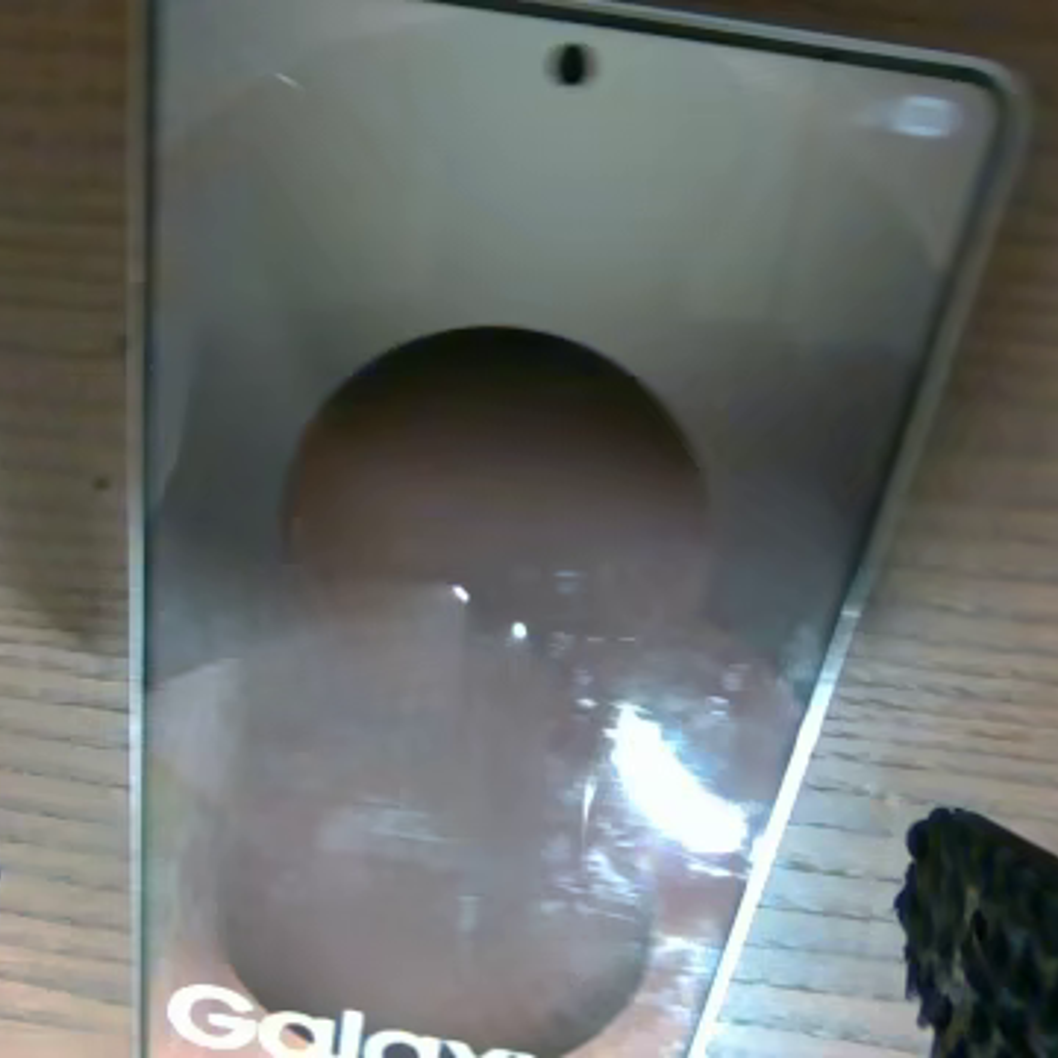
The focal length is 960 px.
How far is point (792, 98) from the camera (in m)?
0.082
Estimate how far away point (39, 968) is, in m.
0.140
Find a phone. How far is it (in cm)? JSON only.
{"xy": [568, 239], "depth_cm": 8.9}
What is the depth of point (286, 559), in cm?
10.6
